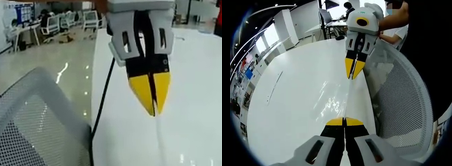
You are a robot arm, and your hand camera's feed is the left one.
farther target (the surface at (80, 59), the surface at (209, 11))	the surface at (209, 11)
viewer distance to the surface at (43, 121)	0.3 metres
the surface at (81, 103) vs the surface at (186, 131) nearer	the surface at (186, 131)
the surface at (50, 67) camera distance	3.2 metres
depth to the surface at (162, 61)	0.2 metres
distance between the surface at (80, 59) and the surface at (43, 121)	3.2 metres
real distance the surface at (186, 131) to the surface at (50, 67)	3.3 metres
3D dist the surface at (81, 103) to the surface at (162, 61)	1.9 metres
